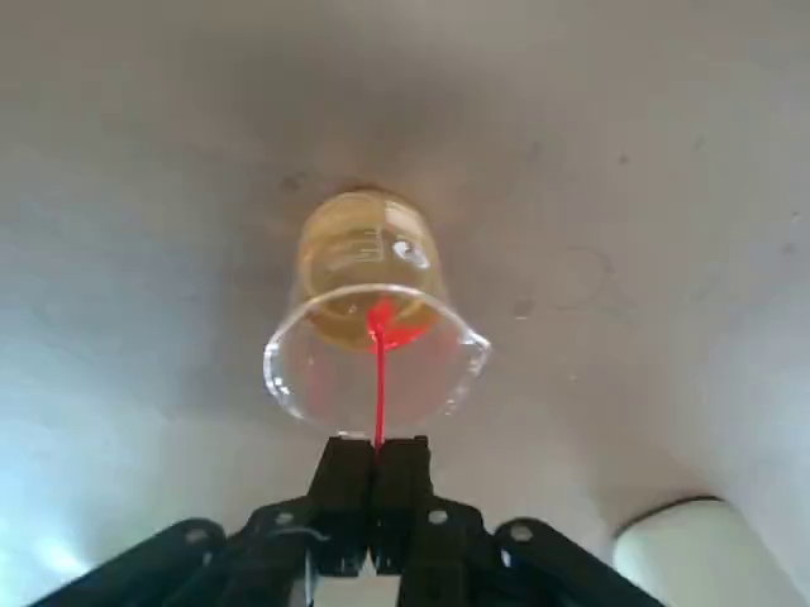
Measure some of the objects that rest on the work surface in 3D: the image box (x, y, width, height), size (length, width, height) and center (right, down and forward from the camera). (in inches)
1. clear glass beaker: [265, 190, 225, 246], [3.0, 2.9, 3.8], [-0.6, -0.1, 8.7] in

